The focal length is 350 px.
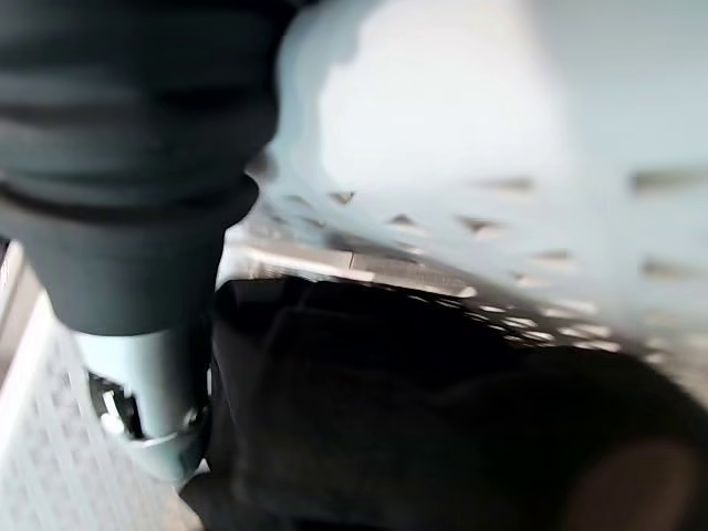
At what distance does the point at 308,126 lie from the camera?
6.2cm

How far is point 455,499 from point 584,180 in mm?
83

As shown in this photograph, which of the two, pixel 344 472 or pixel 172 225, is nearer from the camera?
pixel 172 225

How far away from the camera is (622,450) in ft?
0.276

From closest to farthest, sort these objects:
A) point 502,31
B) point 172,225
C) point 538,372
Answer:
point 502,31 < point 172,225 < point 538,372

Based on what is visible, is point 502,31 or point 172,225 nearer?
point 502,31

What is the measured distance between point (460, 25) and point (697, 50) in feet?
0.068

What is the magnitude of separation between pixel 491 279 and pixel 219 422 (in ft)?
0.289

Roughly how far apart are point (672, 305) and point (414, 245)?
0.048 meters

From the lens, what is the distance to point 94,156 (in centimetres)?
4.6

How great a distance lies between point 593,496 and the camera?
84 millimetres

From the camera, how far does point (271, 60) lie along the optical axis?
0.170 feet

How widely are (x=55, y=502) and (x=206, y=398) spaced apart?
0.508 feet

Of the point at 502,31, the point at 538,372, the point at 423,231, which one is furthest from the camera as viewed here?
the point at 538,372

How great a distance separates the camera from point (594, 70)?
34 millimetres

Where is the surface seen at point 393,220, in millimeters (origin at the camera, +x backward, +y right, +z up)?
(-76, 12, 13)

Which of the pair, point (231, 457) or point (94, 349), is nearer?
point (94, 349)

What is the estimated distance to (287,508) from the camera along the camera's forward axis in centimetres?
9.9

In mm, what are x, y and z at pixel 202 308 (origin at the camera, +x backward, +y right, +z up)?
(-72, -27, -5)

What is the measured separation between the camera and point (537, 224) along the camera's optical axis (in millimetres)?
58

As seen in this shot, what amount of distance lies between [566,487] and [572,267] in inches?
2.36

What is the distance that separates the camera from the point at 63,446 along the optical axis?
0.549ft

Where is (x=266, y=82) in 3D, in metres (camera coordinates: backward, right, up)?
(-0.054, -0.011, 0.031)
